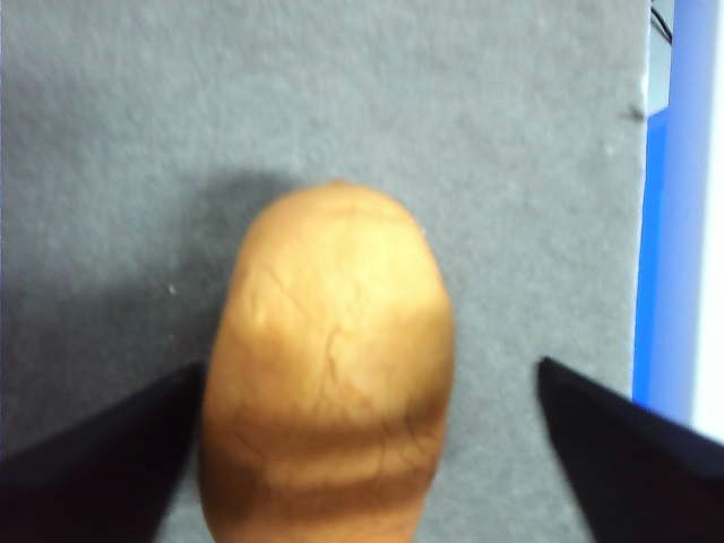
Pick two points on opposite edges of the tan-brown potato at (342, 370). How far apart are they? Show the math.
Physical span ≈ 5.1 cm
Endpoints: (214, 352), (450, 386)
Span in pixels = √((450 - 214)² + (386 - 352)²) = 238 px
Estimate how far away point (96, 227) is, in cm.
14.4
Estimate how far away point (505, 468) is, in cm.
16.8
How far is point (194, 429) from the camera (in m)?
0.123
